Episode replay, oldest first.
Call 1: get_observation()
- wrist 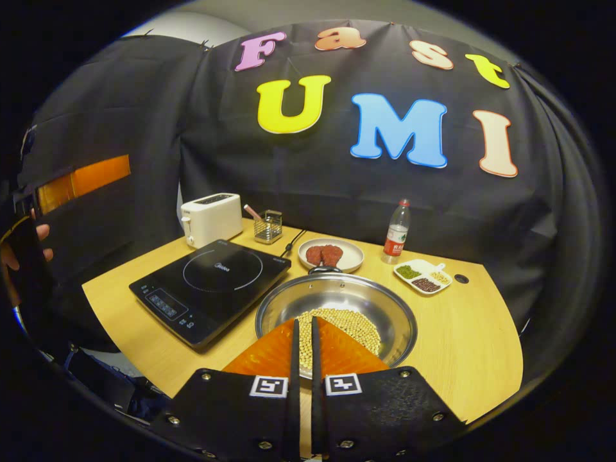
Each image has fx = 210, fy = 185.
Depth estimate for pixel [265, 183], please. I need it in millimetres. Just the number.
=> 842
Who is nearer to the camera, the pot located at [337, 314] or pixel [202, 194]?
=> pot located at [337, 314]
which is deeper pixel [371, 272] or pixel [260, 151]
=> pixel [260, 151]
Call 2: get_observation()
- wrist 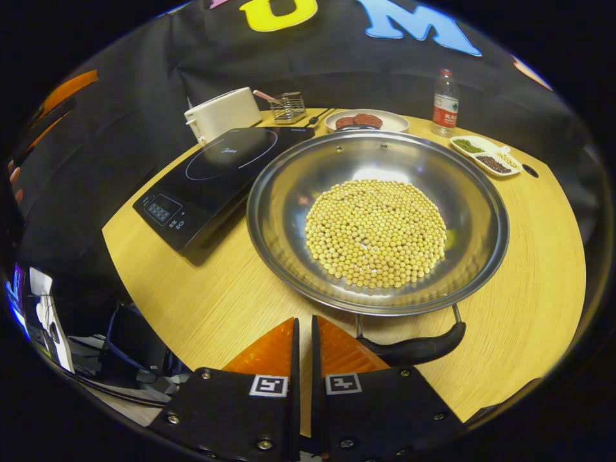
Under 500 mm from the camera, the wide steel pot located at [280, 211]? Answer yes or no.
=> yes
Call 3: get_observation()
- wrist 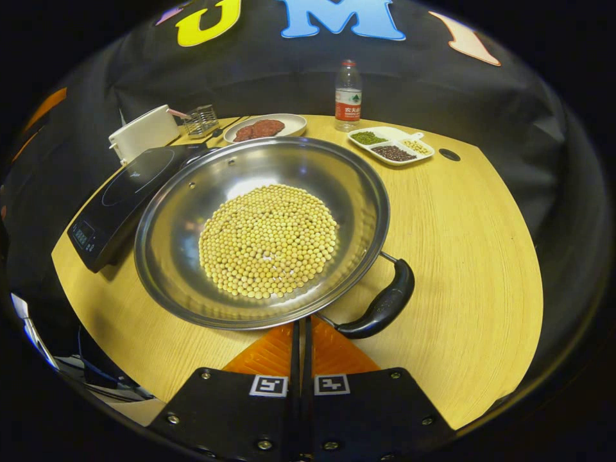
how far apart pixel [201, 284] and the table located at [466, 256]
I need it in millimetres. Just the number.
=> 313
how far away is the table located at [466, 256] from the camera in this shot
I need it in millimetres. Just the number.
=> 207
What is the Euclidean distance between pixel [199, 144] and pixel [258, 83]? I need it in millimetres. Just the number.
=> 355
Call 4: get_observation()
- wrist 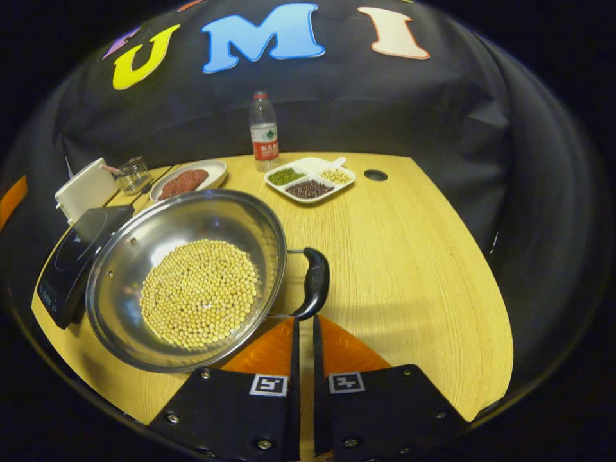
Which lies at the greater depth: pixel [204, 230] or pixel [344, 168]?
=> pixel [344, 168]
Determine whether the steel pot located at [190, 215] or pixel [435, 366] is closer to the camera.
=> pixel [435, 366]
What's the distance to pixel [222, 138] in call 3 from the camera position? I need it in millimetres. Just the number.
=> 468
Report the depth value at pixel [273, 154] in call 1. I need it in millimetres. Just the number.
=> 794
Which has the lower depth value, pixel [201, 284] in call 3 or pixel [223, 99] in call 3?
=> pixel [201, 284] in call 3
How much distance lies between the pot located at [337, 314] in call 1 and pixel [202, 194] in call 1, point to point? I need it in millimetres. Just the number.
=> 883
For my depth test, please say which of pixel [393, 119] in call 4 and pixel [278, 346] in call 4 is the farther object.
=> pixel [393, 119] in call 4
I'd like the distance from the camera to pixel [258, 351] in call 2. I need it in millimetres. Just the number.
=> 93
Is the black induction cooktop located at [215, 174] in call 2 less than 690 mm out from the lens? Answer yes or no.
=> yes
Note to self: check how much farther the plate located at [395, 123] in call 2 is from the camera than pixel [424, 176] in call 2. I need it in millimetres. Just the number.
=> 186
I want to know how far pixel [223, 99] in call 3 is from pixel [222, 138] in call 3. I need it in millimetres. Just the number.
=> 271
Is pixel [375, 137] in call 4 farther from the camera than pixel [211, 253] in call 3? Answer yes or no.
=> yes
